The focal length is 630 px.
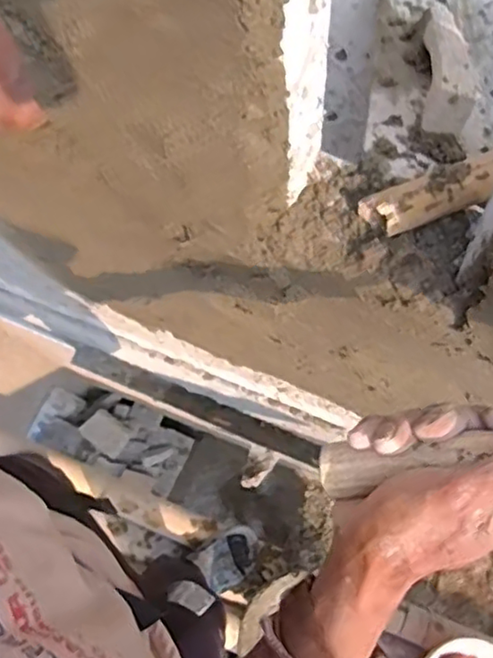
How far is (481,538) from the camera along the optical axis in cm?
32.0

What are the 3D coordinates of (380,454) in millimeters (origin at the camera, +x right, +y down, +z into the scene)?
(79, 74, 363)

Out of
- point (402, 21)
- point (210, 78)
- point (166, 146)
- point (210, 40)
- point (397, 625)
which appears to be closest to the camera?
point (210, 40)

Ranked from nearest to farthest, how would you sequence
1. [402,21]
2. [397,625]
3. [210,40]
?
[210,40]
[402,21]
[397,625]

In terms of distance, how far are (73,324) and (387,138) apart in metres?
1.396

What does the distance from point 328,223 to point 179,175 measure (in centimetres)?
13.8

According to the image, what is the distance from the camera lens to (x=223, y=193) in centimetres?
48.0

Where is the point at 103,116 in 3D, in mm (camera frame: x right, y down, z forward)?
(-97, -145, 445)

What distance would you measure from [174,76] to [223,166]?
81 millimetres

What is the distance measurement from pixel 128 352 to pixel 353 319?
1.325 metres

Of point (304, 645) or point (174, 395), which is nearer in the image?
point (304, 645)

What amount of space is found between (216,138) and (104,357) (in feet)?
5.622

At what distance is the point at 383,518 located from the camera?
32.8cm

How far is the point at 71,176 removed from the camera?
1.985ft

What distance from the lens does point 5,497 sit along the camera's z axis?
1.276ft

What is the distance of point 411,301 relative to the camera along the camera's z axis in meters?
0.536

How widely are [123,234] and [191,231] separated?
16.6 cm

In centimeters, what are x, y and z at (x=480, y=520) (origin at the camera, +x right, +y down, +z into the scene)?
(12.3, 10.0, 31.8)

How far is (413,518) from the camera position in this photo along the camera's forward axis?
319mm

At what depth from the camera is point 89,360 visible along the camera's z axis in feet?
7.177

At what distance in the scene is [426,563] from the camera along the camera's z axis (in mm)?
327

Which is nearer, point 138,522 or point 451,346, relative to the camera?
point 451,346

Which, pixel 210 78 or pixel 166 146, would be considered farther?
pixel 166 146
